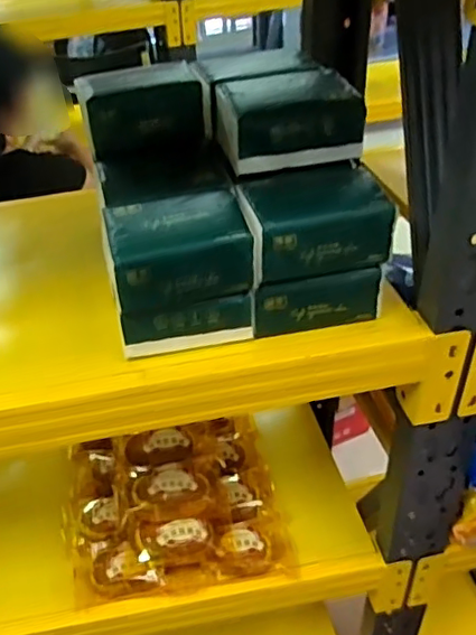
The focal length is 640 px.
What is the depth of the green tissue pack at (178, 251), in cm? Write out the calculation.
Edge pixels: (110, 260), (252, 235)
Real size ≈ 12.6 cm
Apparent size = sqrt((252 - 110)^2 + (260 - 235)^2) = 144 px
Distance from the camera = focal length * real size / apparent size = 640 * 12.6 / 144 = 56.0 cm
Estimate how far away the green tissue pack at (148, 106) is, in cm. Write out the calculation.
Edge pixels: (83, 118), (202, 94)
Real size ≈ 12.6 cm
Apparent size = sqrt((202 - 83)^2 + (118 - 94)^2) = 121 px
Distance from the camera = focal length * real size / apparent size = 640 * 12.6 / 121 = 66.6 cm
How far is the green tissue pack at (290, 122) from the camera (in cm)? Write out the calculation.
Edge pixels: (215, 134), (366, 110)
Real size ≈ 14.5 cm
Apparent size = sqrt((366 - 215)^2 + (134 - 110)^2) = 153 px
Distance from the camera = focal length * real size / apparent size = 640 * 14.5 / 153 = 60.7 cm
